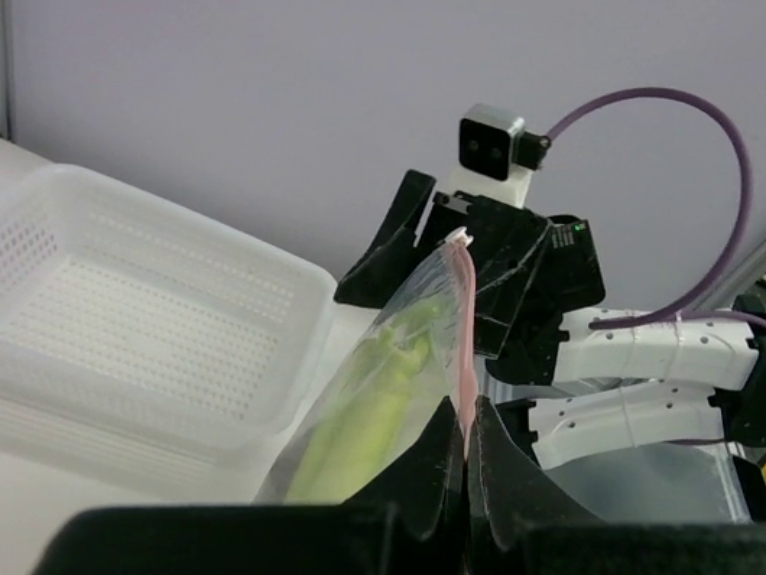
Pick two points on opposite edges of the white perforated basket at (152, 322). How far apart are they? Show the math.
Real span ≈ 27.2 cm
Edges: (102, 429), (182, 206)
Span in pixels = sqrt((182 - 102)^2 + (429 - 206)^2) = 237 px
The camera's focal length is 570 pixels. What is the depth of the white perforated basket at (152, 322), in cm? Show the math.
Distance = focal length * real span / span in pixels = 570 * 27.2 / 237 = 65.4 cm
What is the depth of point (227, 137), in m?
0.769
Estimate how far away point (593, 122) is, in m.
0.711
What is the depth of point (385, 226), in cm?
38.7
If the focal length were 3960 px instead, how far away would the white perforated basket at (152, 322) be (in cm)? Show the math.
Distance = focal length * real span / span in pixels = 3960 * 27.2 / 237 = 454.5 cm
